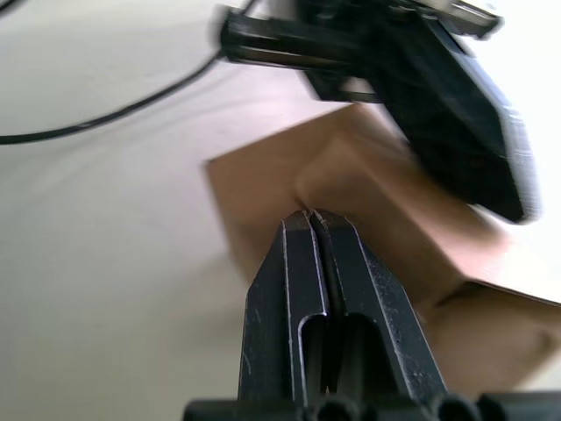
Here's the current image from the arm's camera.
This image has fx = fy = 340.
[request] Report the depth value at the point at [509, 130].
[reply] Maybe 9.3 cm.
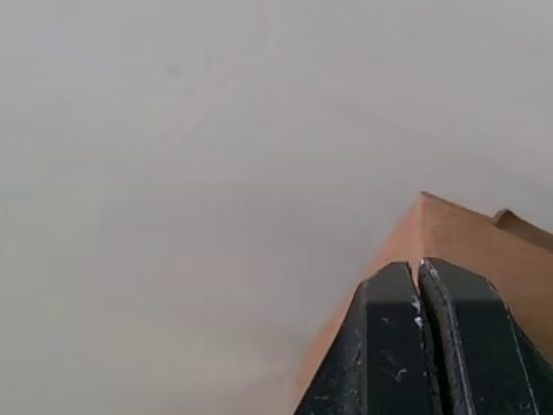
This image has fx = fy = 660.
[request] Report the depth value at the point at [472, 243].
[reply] Maybe 11.6 cm.
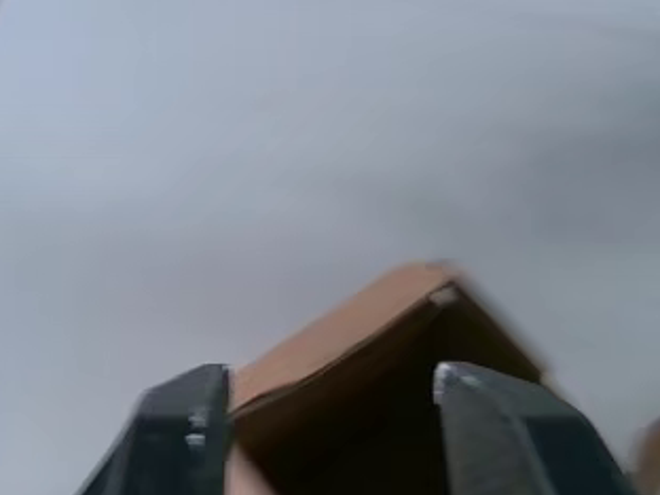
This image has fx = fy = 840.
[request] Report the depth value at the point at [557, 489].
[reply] Maybe 6.8 cm.
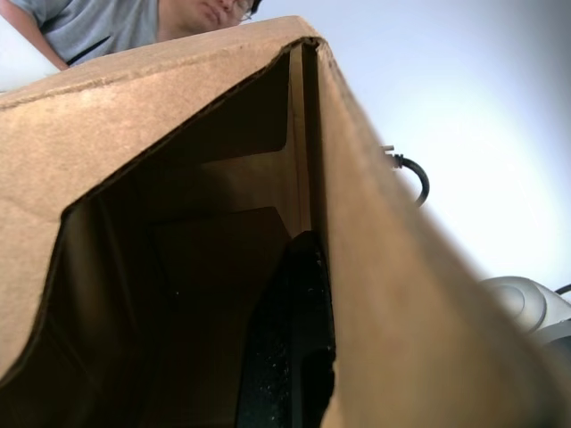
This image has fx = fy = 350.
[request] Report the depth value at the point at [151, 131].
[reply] Maybe 5.3 cm.
